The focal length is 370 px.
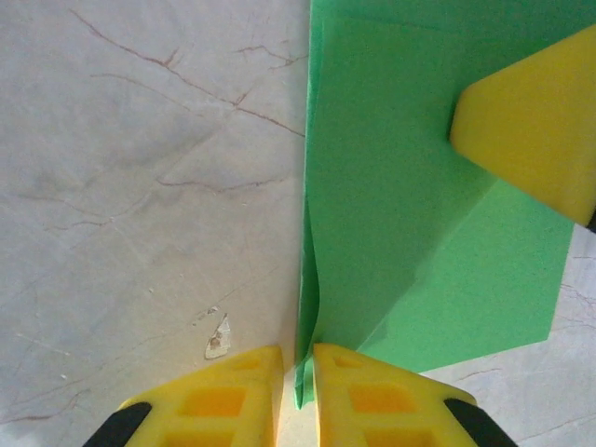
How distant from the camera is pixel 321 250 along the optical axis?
0.293ft

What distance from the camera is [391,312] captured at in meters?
0.10

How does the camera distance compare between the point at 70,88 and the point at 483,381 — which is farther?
the point at 483,381

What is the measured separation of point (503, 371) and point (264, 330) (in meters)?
0.09

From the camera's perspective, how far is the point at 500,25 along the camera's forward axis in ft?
0.29

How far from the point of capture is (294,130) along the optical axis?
79 millimetres

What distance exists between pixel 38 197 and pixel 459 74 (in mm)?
96

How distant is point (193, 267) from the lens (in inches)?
3.13

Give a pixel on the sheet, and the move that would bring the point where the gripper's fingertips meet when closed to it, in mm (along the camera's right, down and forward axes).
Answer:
(391, 234), offset (25, -33, 2)

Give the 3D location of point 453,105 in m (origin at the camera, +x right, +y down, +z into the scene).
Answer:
(0.041, -0.030, 0.091)

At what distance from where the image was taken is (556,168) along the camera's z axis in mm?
65

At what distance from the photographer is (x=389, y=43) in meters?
0.08

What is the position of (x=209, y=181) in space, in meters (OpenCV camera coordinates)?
(-0.017, -0.009, 0.076)

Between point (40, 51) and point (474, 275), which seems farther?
point (474, 275)

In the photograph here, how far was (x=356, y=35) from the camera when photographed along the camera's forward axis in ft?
0.26

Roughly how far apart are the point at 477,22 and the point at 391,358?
9.2 centimetres

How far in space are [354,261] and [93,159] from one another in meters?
0.06

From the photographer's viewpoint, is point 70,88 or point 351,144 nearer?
point 70,88
